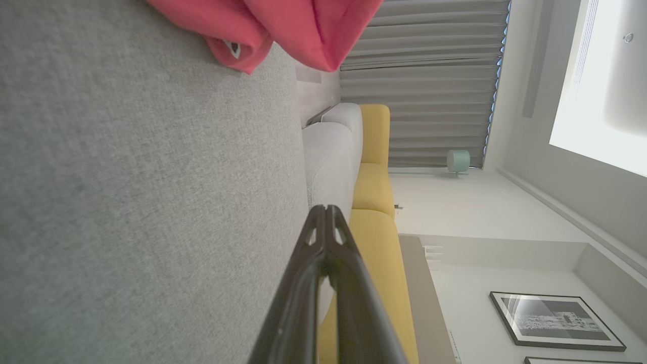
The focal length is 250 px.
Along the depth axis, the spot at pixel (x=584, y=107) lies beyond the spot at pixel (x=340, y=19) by one hundred ninety-three centimetres.
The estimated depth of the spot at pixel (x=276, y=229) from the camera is thirty-two centimetres.
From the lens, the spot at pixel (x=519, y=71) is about two hundred eighty-four centimetres away.
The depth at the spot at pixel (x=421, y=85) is three hundred thirty-seven centimetres.
